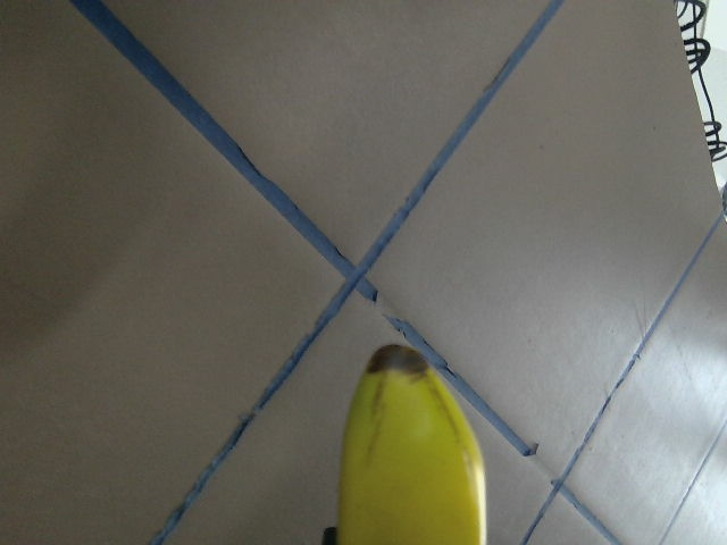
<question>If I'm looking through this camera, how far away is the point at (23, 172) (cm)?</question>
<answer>About 22.7 centimeters.</answer>
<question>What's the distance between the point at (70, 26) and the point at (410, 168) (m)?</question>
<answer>About 0.204 meters.</answer>
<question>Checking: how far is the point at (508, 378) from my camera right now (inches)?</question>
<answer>About 18.7 inches.</answer>
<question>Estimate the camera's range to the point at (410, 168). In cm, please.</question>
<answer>About 35.1 centimeters.</answer>
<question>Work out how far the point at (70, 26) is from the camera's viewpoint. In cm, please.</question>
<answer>About 22.4 centimeters.</answer>
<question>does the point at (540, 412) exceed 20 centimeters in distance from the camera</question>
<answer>Yes.</answer>
